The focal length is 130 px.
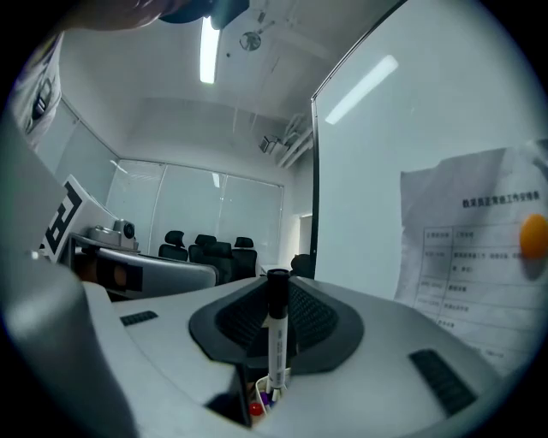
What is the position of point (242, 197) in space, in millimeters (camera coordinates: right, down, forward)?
(-616, -346, 2312)

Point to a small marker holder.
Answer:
[264,390]

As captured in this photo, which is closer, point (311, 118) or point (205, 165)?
point (311, 118)

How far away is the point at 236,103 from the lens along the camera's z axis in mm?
1836

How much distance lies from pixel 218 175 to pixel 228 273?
5.557ft

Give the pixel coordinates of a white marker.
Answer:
[274,343]

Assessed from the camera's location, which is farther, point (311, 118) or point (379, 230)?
point (311, 118)

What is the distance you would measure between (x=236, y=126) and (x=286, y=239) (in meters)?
2.553

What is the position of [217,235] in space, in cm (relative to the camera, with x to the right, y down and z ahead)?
(-101.3, 33.8, 207.7)

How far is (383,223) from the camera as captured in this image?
123 millimetres

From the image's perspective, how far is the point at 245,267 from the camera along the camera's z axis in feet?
6.602

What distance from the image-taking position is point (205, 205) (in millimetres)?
2061

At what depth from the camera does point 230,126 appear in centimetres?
226.0

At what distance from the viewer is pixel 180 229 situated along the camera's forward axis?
186.1 centimetres

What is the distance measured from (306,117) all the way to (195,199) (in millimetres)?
2249

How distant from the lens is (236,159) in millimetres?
2315

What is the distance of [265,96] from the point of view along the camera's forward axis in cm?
177.3

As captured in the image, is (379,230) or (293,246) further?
(293,246)

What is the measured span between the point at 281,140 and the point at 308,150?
57.9cm
